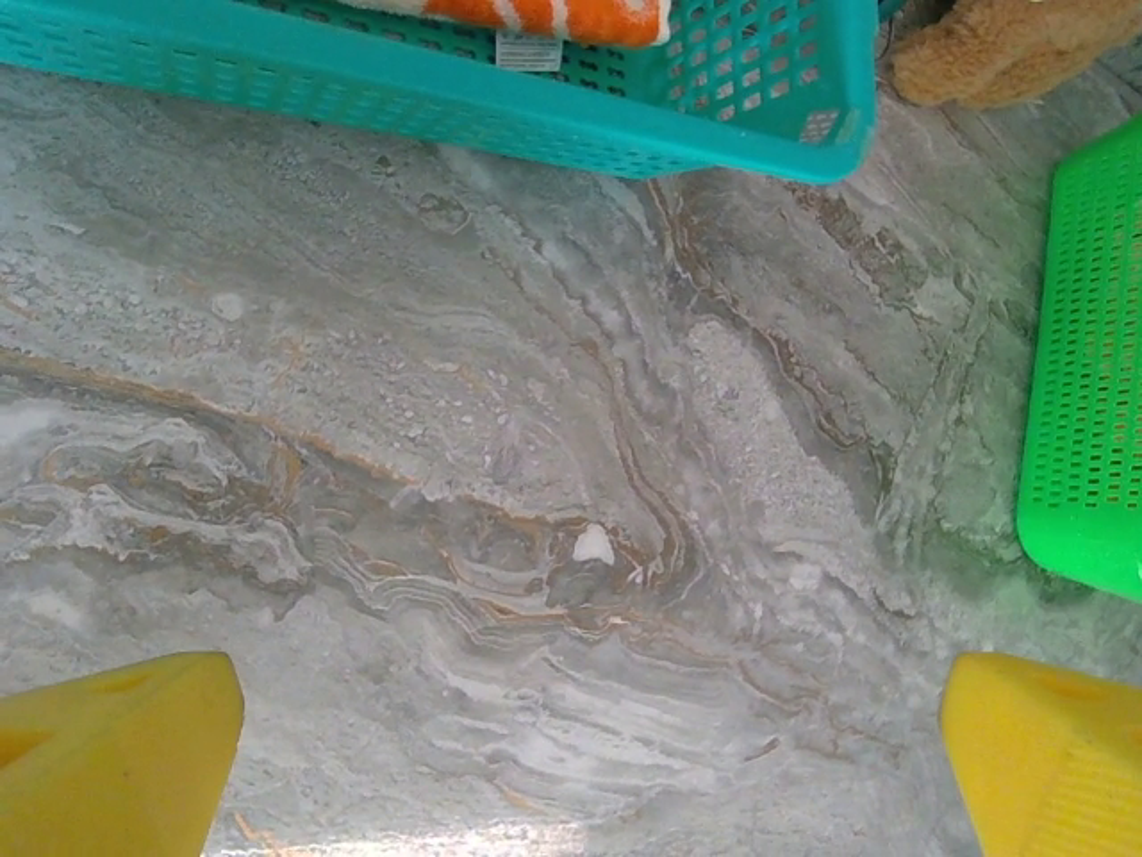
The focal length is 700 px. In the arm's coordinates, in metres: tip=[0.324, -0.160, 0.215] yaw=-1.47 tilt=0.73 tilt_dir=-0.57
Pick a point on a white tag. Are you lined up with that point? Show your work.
White tag: pixel (521, 52)
Spot straight below the gripper: (337, 570)
Gap right in the image ≈ 0.065 m
Gap up in the image ≈ 0.220 m
Image right, in the arm's axes = (cos(yaw), sin(yaw)) = (cos(-1.47), sin(-1.47)) = (0.101, -0.995)
Image up, in the arm's axes = (-sin(yaw), cos(yaw)) = (0.995, 0.101)
Move = gap right * image right + gap up * image up = 0.065 * (0.101, -0.995) + 0.220 * (0.995, 0.101) = (0.225, -0.042) m
Target = tip + move = (0.324, -0.160) + (0.225, -0.042) = (0.549, -0.202) m
Length of the move = sqrt(0.225^2 + (-0.042)^2) = 0.229 m
Lined up (within 0.02 m)? 0.229 >= 0.02, so no
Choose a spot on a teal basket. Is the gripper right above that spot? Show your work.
Teal basket: pixel (759, 84)
Spot straight below the gripper: (337, 570)
Gap right in the image ≈ 0.152 m
Gap up in the image ≈ 0.201 m
Image right, in the arm's axes = (cos(yaw), sin(yaw)) = (cos(-1.47), sin(-1.47)) = (0.101, -0.995)
Image up, in the arm's axes = (-sin(yaw), cos(yaw)) = (0.995, 0.101)
Move = gap right * image right + gap up * image up = 0.152 * (0.101, -0.995) + 0.201 * (0.995, 0.101) = (0.215, -0.131) m
Target = tip + move = (0.324, -0.160) + (0.215, -0.131) = (0.539, -0.291) m
Length of the move = sqrt(0.215^2 + (-0.131)^2) = 0.252 m
Lined up (within 0.02 m)? 0.252 >= 0.02, so no
